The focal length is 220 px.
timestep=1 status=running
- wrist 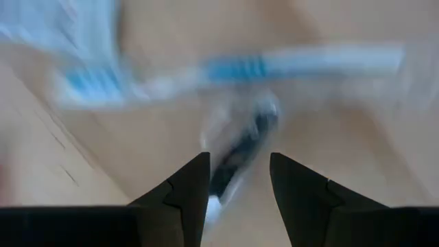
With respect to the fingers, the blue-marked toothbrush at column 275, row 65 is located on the right.
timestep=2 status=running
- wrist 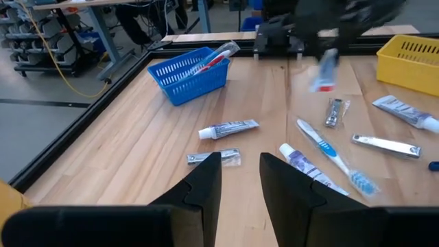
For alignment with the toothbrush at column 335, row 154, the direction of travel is right.
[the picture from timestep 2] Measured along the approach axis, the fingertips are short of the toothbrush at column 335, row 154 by 188 mm.
